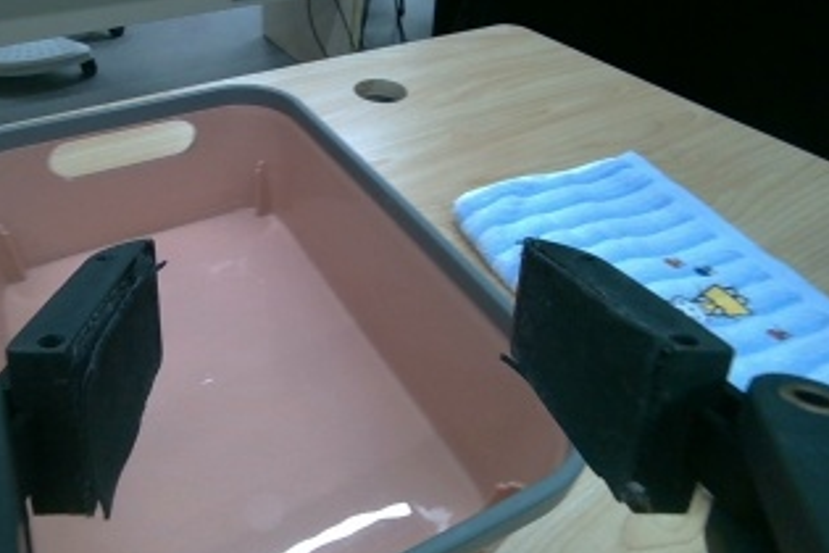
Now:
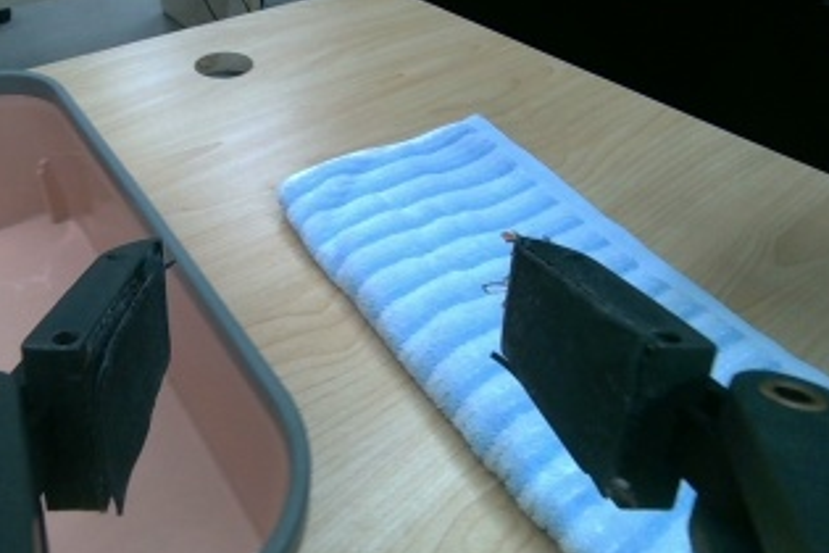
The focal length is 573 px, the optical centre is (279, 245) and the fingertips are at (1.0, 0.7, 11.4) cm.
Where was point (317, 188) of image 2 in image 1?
[491, 205]
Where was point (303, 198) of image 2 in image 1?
[479, 213]
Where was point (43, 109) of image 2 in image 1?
[276, 118]
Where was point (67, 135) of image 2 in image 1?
[300, 142]
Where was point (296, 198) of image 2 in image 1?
[472, 213]
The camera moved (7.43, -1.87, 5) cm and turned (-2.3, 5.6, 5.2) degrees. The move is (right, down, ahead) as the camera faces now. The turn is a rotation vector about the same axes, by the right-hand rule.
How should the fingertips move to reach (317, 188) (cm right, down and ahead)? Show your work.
In image 1: (491, 205)
Lens distortion: small
With the camera's turn undone = (491, 205) rotated by (2.3, -5.6, -5.2) degrees = (425, 167)
Shift in x = 425 − 317 = 108 px
Pixels from centre = 425 − 279 = 146 px
Depth = (focal length × move right − pixels from centre × move ahead) ÷ shift = (573 × 7.43 − 146 × 5) ÷ 108 = (4257.39 − 730) ÷ 108 = 3527.39 ÷ 108 = 32.7 cm
Right of the camera = (x − centre x) × depth ÷ focal length = (317 − 279) × 32.7 ÷ 573 = 2.2 cm
Down from the camera = (y − centre y) × depth ÷ focal length = (188 − 245) × 32.7 ÷ 573 = -3.3 cm
Offset = (right, down, depth) − fingertips = (2.2, -3.3, 32.7) − (1.0, 0.7, 11.4) = (1.2, -4.0, 21.3) cm
Between the fingers? no
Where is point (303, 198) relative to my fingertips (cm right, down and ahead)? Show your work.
In image 1: (479, 213)
Lens distortion: small
With the camera's turn undone = (479, 213) rotated by (2.3, -5.6, -5.2) degrees = (414, 176)
Shift in x = 414 − 303 = 111 px
Pixels from centre = 414 − 279 = 135 px
Depth = (focal length × move right − pixels from centre × move ahead) ÷ shift = (573 × 7.43 − 135 × 5) ÷ 111 = (4257.39 − 675) ÷ 111 = 3582.39 ÷ 111 = 32.3 cm
Right of the camera = (x − centre x) × depth ÷ focal length = (303 − 279) × 32.3 ÷ 573 = 1.4 cm
Down from the camera = (y − centre y) × depth ÷ focal length = (198 − 245) × 32.3 ÷ 573 = -2.6 cm
Offset = (right, down, depth) − fingertips = (1.4, -2.6, 32.3) − (1.0, 0.7, 11.4) = (0.4, -3.3, 20.9) cm
Between the fingers? no
